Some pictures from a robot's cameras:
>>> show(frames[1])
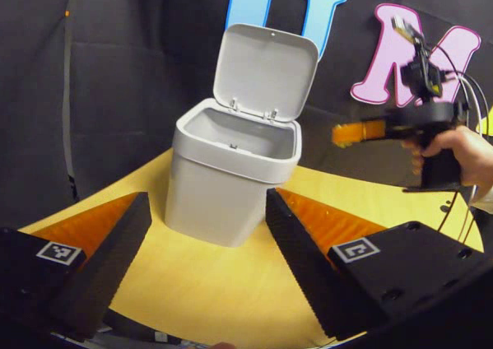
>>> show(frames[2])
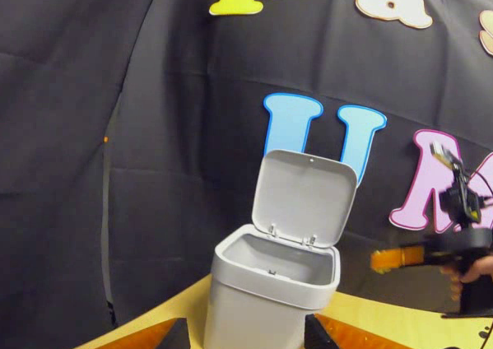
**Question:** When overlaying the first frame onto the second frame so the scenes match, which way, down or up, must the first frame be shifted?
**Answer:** Down.

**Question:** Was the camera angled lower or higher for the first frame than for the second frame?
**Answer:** Lower.

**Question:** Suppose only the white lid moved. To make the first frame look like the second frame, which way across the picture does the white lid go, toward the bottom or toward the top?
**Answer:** Toward the bottom.

